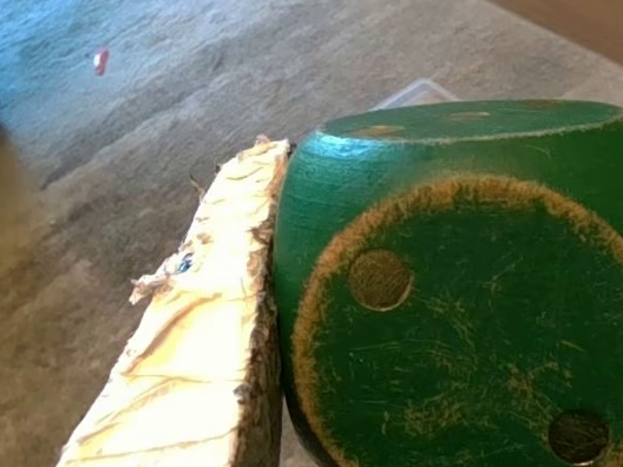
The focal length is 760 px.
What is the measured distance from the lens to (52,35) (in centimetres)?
136.2

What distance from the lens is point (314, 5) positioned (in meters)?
1.29

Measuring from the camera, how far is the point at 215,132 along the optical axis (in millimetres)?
1120

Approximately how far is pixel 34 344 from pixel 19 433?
0.371ft

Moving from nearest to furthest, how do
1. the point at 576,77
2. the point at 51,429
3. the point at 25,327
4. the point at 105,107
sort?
the point at 51,429, the point at 25,327, the point at 576,77, the point at 105,107

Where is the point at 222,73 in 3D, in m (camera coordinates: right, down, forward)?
(-0.137, -0.252, 1.209)

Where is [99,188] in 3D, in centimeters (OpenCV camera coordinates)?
(-29.0, -6.4, 109.0)

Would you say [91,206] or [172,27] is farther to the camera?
[172,27]

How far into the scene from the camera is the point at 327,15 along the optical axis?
1.26m

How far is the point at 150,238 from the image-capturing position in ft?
3.31

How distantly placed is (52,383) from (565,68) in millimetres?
803

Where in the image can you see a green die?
(480,309)

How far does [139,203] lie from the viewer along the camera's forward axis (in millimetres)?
1055

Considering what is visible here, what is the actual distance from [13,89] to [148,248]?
18.38 inches

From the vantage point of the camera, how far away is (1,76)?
1.30 meters

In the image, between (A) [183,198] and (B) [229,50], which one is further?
(B) [229,50]

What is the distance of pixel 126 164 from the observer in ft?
3.65

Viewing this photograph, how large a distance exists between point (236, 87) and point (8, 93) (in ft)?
1.25
